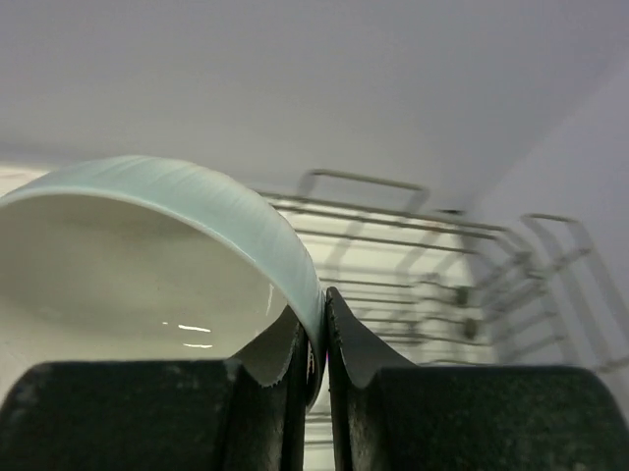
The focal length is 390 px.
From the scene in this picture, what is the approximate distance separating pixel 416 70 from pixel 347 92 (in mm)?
88

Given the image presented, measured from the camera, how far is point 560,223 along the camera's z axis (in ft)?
1.85

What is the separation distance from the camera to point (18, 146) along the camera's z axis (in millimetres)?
534

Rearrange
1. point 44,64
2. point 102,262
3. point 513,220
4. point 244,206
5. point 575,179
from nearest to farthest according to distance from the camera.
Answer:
1. point 244,206
2. point 102,262
3. point 44,64
4. point 575,179
5. point 513,220

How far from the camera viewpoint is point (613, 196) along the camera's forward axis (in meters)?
0.49

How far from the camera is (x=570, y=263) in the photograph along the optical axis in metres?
0.54

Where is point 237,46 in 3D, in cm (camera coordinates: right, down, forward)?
(-9.6, -22.1, 43.3)

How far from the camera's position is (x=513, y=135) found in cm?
57.2

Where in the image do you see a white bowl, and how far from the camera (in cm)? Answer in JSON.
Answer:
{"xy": [148, 255], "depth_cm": 15.7}

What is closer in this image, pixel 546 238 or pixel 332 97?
pixel 332 97

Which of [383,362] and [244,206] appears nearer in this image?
[383,362]

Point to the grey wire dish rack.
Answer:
(413, 246)

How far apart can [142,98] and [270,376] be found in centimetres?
50.8

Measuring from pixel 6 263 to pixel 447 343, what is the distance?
537 mm

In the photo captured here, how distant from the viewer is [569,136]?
0.56 metres

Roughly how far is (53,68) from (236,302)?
0.45m

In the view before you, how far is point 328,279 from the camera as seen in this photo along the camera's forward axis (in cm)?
55.2

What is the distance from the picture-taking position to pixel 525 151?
60.1 cm

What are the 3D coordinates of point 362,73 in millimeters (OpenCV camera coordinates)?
(49, -206, 470)
